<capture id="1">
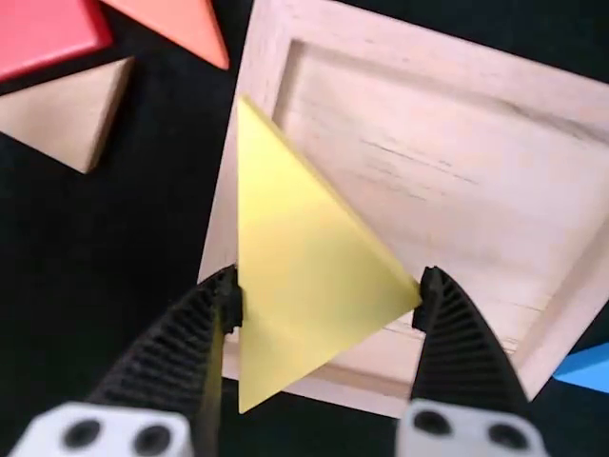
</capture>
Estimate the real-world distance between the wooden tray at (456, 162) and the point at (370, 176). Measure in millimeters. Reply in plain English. Estimated: 24 mm.
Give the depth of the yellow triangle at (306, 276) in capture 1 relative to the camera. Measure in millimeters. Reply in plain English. Its depth is about 113 mm.
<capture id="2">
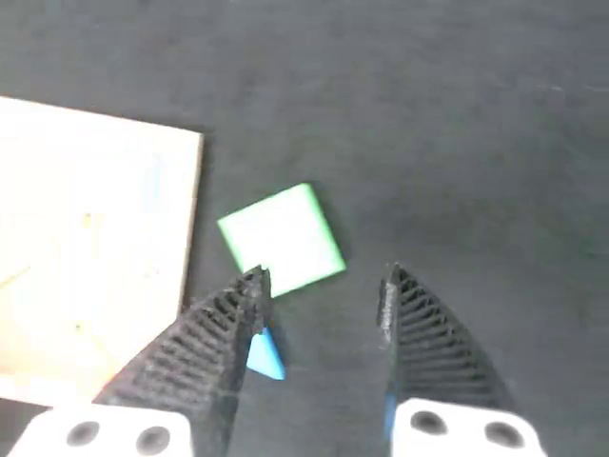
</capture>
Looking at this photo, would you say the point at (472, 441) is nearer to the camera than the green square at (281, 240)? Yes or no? Yes
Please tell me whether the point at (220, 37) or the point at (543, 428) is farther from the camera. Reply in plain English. It's the point at (543, 428).
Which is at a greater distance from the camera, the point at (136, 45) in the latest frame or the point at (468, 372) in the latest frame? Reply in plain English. It's the point at (136, 45) in the latest frame.
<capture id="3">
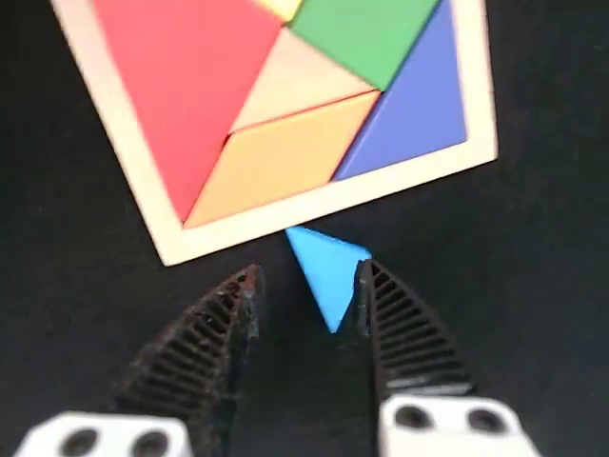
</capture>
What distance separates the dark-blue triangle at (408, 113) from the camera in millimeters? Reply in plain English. 146 mm, roughly.
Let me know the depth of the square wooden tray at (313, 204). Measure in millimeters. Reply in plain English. 150 mm, roughly.
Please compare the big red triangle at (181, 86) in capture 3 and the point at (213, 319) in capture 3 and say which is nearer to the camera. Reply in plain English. The point at (213, 319) in capture 3 is in front.
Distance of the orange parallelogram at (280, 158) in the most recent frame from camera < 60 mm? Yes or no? No
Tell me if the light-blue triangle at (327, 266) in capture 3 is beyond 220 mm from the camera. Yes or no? No
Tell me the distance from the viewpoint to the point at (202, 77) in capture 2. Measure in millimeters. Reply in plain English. The camera is 161 mm from the point at (202, 77) in capture 2.
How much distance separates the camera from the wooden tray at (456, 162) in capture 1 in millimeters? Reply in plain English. Estimated at 121 mm.
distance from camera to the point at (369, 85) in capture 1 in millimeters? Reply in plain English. It's 112 mm away.
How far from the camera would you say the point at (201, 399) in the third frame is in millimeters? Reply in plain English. Approximately 81 mm.
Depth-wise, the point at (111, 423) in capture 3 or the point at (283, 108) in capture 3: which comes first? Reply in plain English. Going with the point at (111, 423) in capture 3.
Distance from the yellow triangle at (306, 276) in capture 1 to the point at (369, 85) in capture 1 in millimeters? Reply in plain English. 52 mm
